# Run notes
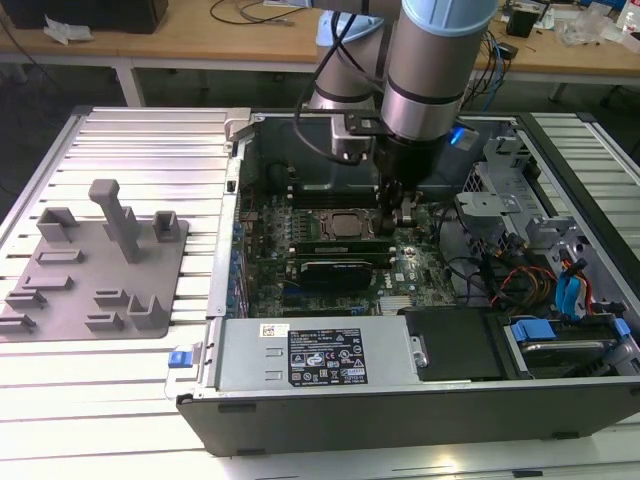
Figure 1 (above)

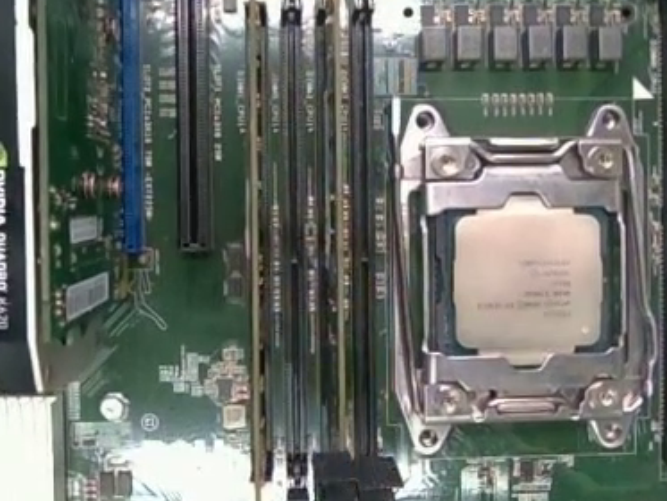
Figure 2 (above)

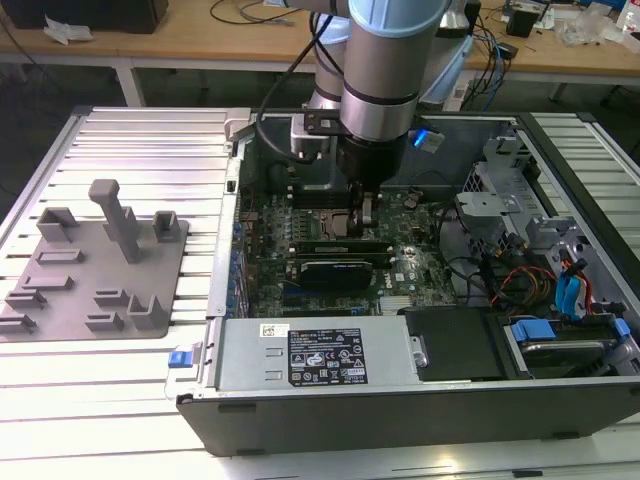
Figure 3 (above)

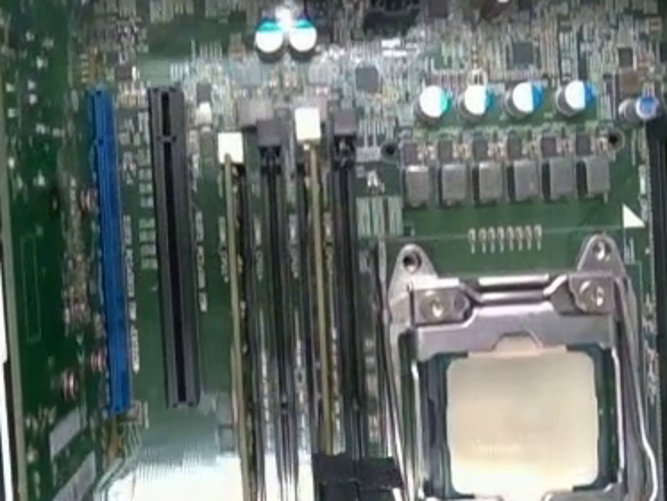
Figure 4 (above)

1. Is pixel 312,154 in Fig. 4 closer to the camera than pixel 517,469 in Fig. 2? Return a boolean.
True
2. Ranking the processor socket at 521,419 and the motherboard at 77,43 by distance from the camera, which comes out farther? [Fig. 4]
The processor socket.
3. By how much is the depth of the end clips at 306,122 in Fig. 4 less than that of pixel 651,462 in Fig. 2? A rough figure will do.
36 mm.
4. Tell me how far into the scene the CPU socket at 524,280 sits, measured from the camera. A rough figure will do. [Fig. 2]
208 mm.
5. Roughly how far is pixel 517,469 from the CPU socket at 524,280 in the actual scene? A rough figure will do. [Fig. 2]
58 mm.
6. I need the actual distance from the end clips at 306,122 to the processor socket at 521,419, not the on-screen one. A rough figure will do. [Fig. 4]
104 mm.
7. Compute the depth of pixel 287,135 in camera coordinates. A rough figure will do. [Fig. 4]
200 mm.
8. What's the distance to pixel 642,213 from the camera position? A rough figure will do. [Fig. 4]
212 mm.
